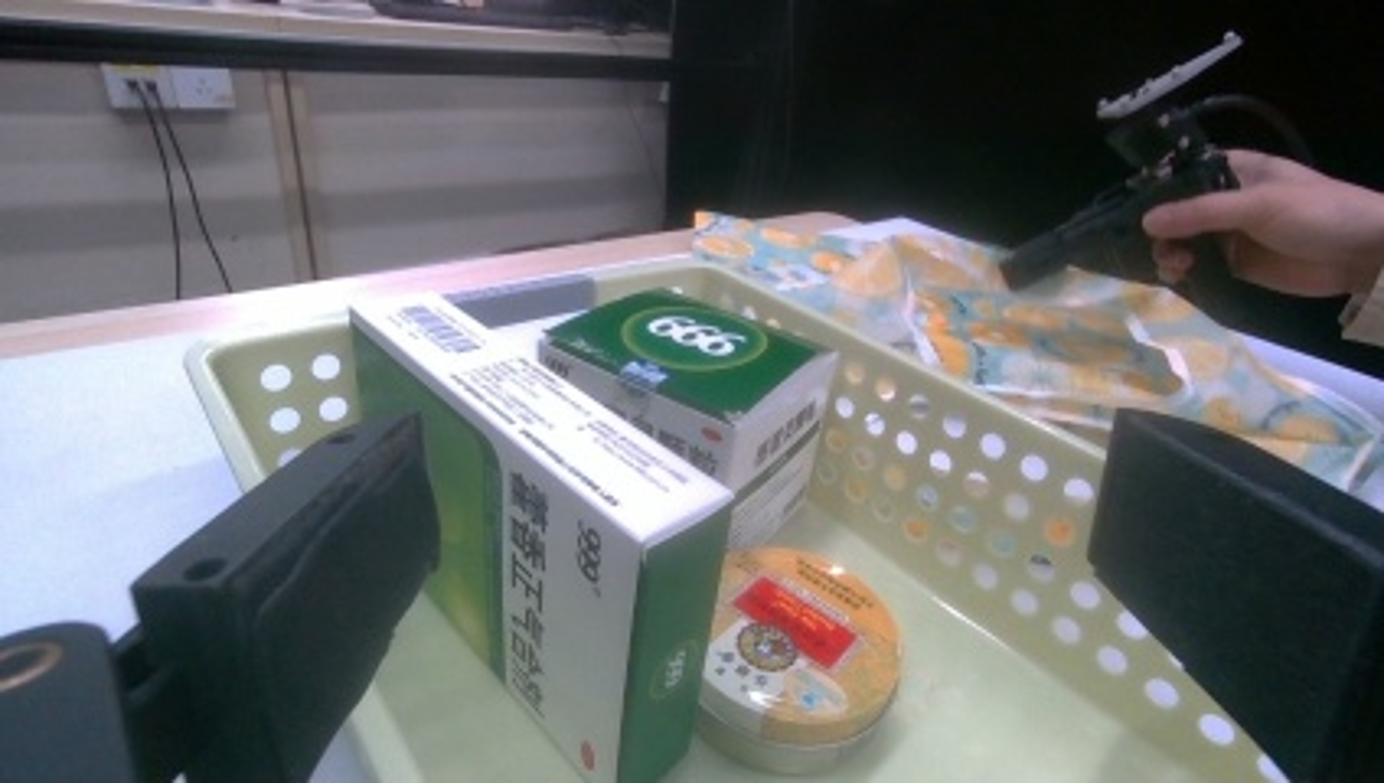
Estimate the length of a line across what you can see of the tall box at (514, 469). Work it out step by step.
True span: about 14.8 cm
Endpoints: (373, 304), (698, 684)
Span in the image = sqrt((698 - 373)^2 + (684 - 304)^2) = 500 px
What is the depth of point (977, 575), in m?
0.255
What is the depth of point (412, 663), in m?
0.220
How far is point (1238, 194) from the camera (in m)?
0.401
